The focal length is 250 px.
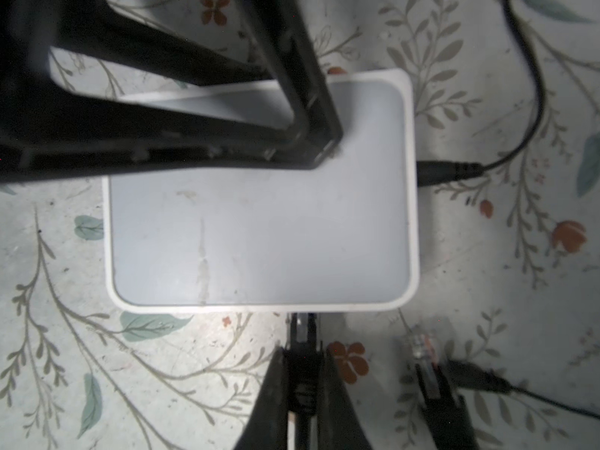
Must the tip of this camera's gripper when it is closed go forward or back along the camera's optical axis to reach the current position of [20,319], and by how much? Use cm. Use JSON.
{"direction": "forward", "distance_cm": 2.1}

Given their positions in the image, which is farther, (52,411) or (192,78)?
(52,411)

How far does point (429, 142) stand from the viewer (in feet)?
0.316

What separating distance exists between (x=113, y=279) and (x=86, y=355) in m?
0.051

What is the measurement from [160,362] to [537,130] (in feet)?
0.570

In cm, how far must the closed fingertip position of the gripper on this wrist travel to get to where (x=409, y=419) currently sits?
4.8

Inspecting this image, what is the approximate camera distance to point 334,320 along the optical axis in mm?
102

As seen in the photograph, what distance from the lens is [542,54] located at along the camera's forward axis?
0.091 metres

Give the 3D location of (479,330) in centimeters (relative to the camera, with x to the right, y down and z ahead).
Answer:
(6.9, 3.8, 9.6)

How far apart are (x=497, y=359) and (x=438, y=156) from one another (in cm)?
7.6

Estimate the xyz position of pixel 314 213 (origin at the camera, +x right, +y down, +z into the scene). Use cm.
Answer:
(0.5, -0.4, 8.2)

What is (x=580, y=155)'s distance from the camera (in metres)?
0.091

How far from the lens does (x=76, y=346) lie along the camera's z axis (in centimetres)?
11.4

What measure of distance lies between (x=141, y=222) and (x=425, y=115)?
4.40 inches

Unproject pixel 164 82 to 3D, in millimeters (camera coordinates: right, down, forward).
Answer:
(-57, -56, 106)

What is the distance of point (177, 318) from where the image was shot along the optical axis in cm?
10.9

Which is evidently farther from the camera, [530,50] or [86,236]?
[86,236]

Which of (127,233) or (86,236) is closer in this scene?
(127,233)

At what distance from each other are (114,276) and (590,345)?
0.174m

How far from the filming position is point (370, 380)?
101 millimetres

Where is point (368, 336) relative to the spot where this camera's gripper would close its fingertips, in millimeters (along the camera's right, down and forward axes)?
(26, -7, 5)

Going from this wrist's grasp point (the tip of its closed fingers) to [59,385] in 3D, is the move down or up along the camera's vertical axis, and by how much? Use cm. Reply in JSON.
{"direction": "down", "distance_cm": 1.9}

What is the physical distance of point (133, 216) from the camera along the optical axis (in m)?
0.091

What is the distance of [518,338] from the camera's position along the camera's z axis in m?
0.095
